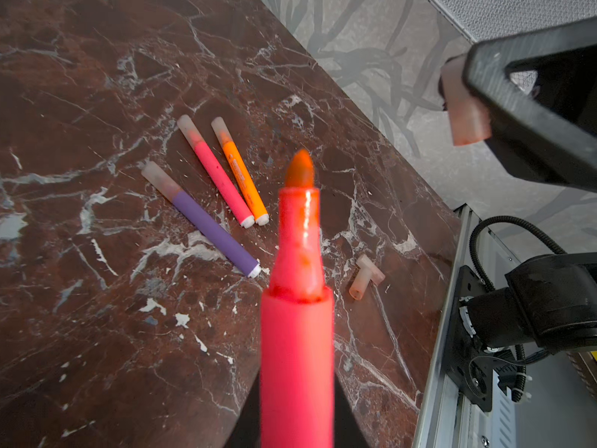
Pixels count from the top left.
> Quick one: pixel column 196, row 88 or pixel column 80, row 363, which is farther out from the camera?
Pixel column 196, row 88.
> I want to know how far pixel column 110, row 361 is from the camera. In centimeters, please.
15.8 cm.
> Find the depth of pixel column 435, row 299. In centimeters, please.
35.5 cm.
